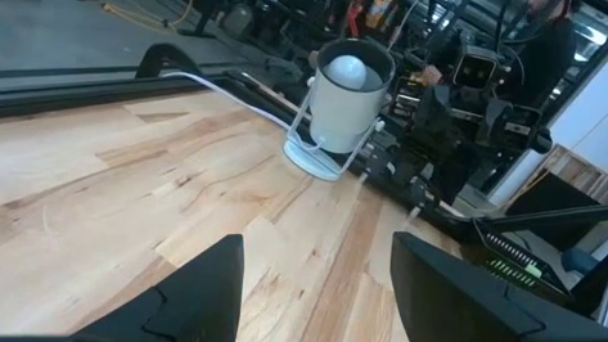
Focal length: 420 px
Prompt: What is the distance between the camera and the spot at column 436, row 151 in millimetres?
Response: 709mm

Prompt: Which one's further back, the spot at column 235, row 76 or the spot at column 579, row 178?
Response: the spot at column 579, row 178

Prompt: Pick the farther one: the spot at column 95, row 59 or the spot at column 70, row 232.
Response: the spot at column 95, row 59

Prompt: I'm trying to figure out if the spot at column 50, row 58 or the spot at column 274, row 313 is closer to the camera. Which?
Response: the spot at column 274, row 313

